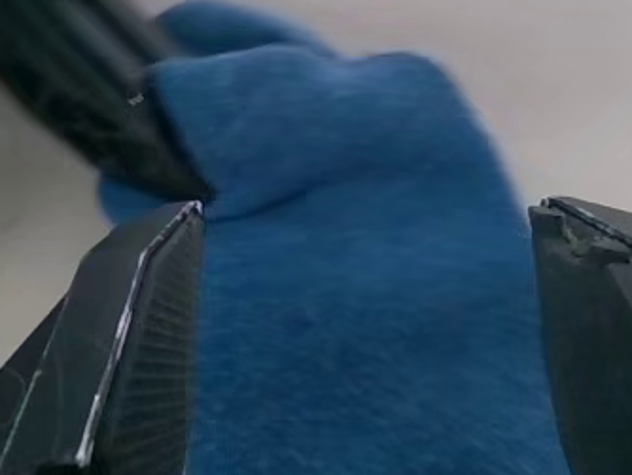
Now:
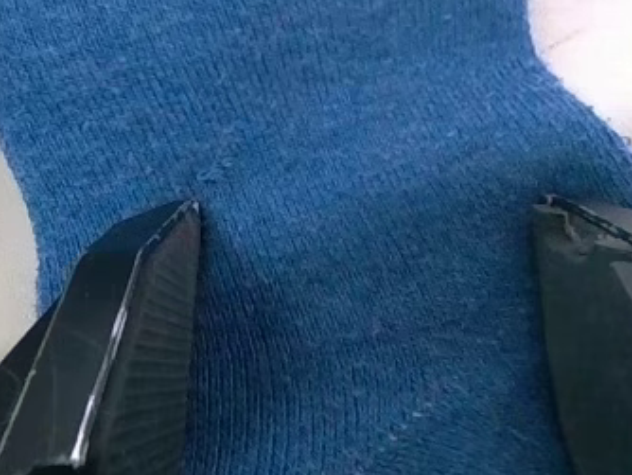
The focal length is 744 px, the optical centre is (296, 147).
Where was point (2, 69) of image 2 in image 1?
hidden
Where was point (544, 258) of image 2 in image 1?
on the gripper
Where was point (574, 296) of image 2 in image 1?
on the gripper
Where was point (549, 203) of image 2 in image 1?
on the gripper
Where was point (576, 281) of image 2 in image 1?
on the gripper
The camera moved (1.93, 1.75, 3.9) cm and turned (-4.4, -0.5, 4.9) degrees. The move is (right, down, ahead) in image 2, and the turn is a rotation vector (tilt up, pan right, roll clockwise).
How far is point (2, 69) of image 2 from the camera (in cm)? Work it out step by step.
Same point in image 1: hidden, so can't triangulate
Depth ≈ 10.5 cm
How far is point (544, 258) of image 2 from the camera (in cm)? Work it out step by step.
Same point in image 1: it moves with the camera, so can't triangulate
Depth ≈ 9.1 cm
